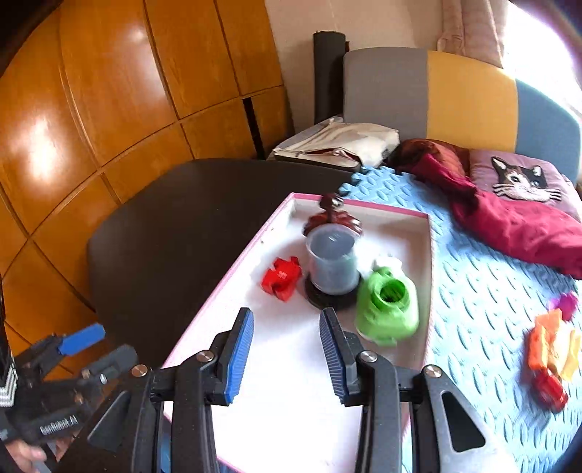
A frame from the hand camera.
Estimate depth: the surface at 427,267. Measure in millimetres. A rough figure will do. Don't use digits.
One hundred eighty-five millimetres
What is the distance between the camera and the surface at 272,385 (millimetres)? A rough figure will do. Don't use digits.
One hundred sixty millimetres
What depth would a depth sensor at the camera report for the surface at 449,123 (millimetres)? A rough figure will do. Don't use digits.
Five hundred forty-eight millimetres
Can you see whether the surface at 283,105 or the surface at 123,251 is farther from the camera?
The surface at 283,105
